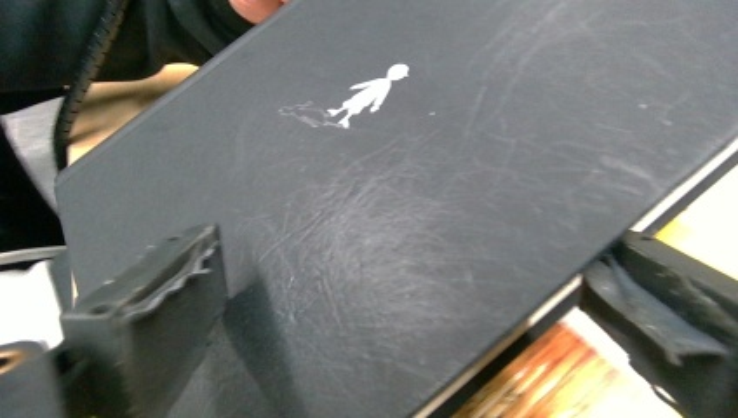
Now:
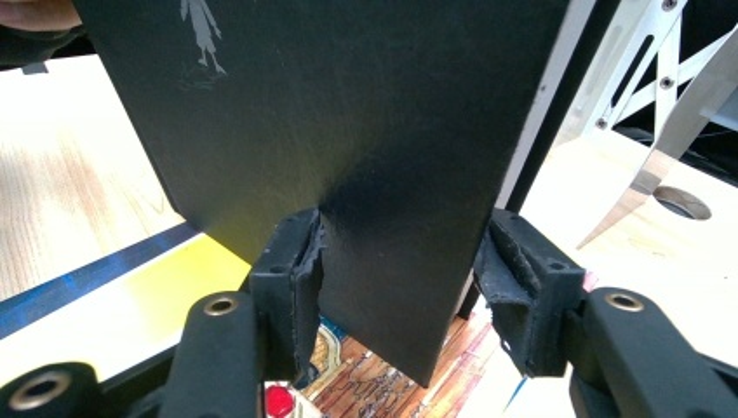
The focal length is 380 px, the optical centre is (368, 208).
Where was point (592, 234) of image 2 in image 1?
out of view
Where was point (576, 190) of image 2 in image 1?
out of view
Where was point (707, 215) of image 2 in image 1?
out of view
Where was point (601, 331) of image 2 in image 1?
on the gripper
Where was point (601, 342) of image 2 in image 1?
on the gripper
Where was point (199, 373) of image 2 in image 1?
on the gripper
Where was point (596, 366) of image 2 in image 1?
on the gripper
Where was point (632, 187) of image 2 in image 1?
out of view
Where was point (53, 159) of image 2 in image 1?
hidden
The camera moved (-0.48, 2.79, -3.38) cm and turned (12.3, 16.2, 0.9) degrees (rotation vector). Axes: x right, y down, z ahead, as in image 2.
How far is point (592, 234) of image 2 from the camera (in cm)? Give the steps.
Same point in image 1: out of view, so can't triangulate
Estimated depth ≈ 28.8 cm
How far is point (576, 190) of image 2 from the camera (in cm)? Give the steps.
Same point in image 1: out of view, so can't triangulate
Estimated depth ≈ 34.4 cm
